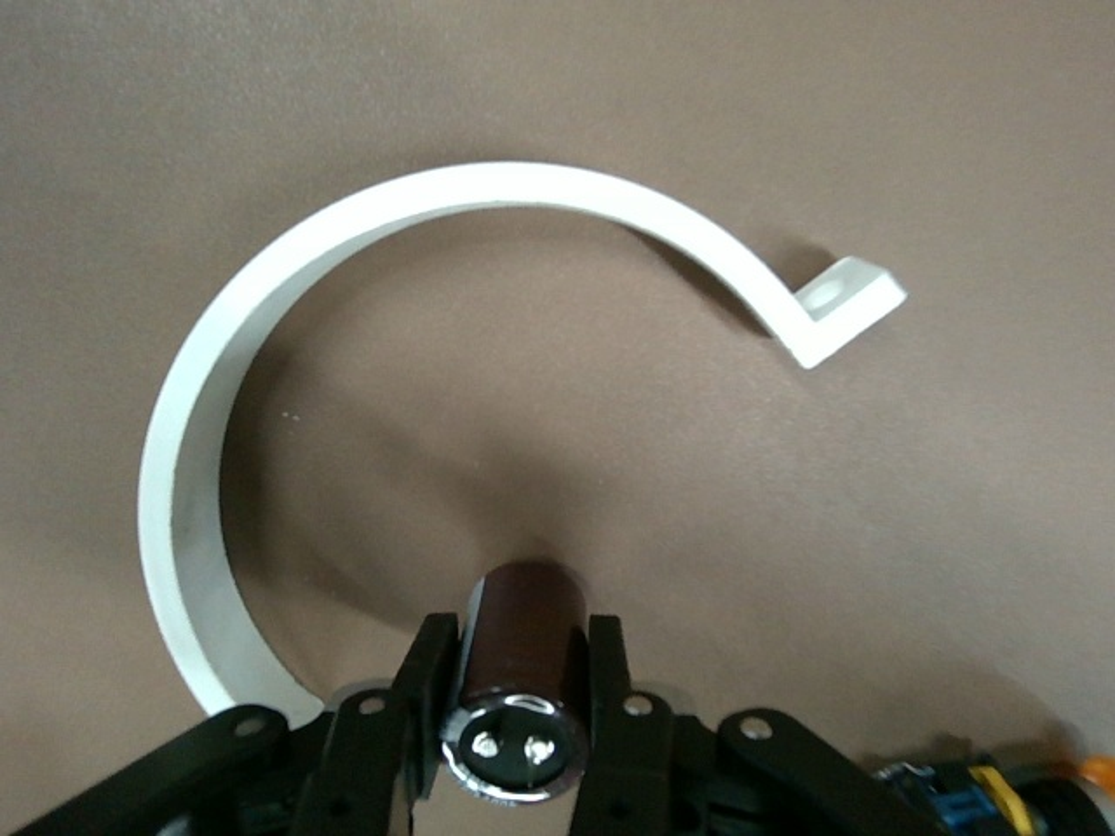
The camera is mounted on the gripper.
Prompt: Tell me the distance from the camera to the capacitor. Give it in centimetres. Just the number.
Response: 12.5

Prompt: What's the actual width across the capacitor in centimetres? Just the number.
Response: 2.6

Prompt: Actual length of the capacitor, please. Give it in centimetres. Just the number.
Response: 5.4

